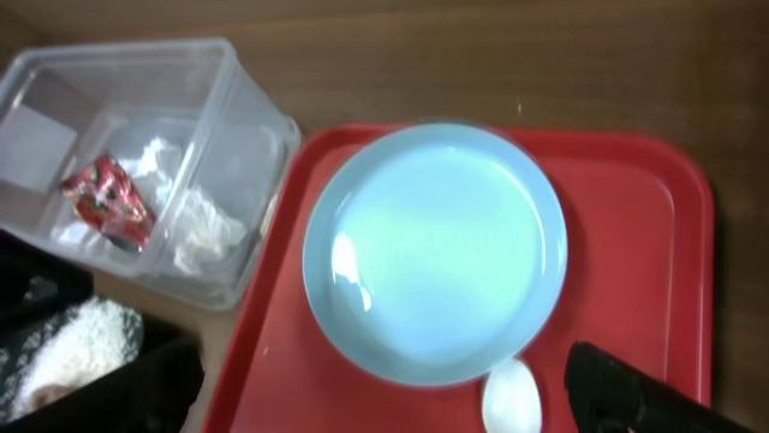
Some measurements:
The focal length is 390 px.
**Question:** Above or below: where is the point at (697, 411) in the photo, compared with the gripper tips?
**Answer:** below

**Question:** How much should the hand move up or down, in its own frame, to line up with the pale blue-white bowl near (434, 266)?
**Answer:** 7.9 centimetres down

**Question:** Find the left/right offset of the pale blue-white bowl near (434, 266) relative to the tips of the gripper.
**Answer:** 3.8 centimetres to the right

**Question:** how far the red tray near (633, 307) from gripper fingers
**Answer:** 20.6 centimetres

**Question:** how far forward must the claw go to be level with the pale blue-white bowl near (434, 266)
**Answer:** 16.9 centimetres

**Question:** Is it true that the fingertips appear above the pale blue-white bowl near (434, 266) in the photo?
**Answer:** no

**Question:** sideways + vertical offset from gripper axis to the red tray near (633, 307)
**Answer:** 15.1 centimetres to the right, then 7.5 centimetres down

